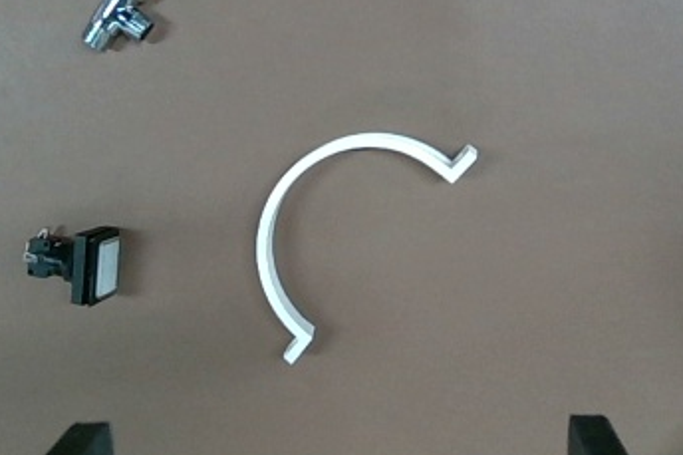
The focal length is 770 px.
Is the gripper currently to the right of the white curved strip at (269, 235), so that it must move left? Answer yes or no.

Yes

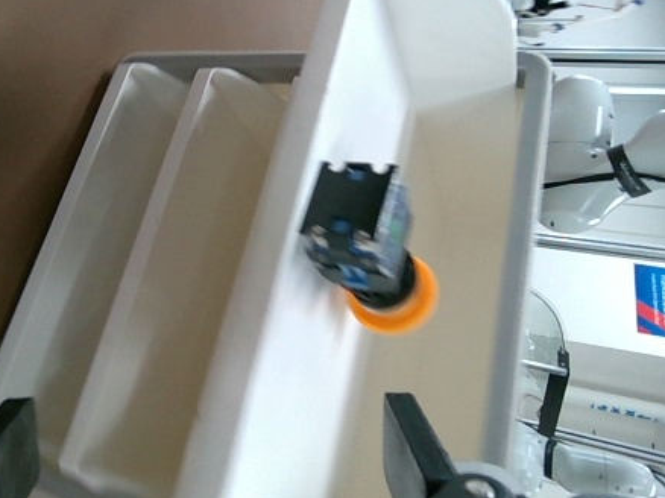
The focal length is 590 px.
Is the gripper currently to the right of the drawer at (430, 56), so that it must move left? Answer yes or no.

No

